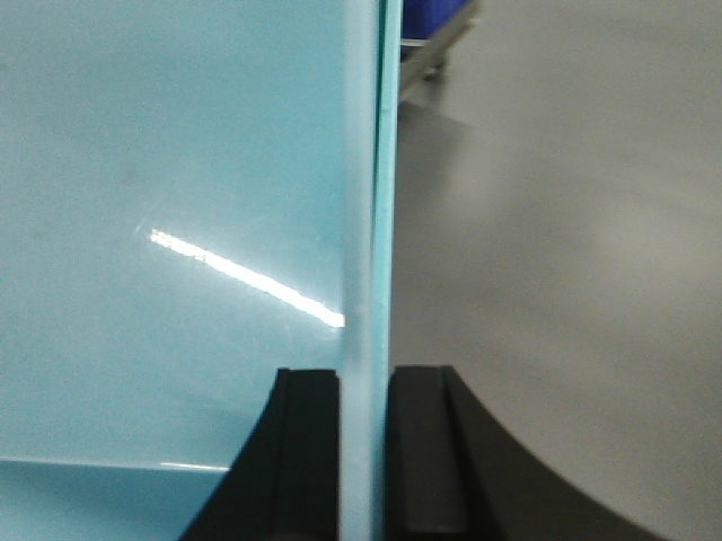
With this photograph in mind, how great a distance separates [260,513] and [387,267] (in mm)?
61

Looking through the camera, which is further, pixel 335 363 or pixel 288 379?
pixel 335 363

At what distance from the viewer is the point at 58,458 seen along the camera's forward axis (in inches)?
7.58

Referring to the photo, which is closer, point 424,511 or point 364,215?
point 424,511

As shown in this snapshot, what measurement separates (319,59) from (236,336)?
102 mm

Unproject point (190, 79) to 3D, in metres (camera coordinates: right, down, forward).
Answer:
(-0.057, -0.058, 0.188)

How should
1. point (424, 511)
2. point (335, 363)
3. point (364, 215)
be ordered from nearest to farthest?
point (424, 511) < point (364, 215) < point (335, 363)

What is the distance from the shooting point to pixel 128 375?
189 mm

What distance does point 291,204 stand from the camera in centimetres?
18.9

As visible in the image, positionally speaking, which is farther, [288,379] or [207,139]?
[207,139]

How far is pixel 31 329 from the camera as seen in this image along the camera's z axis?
0.637 ft

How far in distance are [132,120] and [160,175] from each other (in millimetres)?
21

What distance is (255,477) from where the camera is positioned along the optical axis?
79mm

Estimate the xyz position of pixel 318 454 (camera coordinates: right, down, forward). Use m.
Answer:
(-0.006, 0.031, 0.084)

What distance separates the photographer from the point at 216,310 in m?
0.186

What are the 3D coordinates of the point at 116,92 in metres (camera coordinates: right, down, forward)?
(-0.083, -0.054, 0.191)

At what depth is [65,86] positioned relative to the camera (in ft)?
0.631

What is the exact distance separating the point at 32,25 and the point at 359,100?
0.510ft

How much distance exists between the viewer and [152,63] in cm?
19.0

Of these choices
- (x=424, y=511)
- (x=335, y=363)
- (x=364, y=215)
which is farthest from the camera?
(x=335, y=363)

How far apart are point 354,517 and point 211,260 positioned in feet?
0.373

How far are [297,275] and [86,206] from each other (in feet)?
0.250

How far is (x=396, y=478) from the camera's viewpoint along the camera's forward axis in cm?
8.5
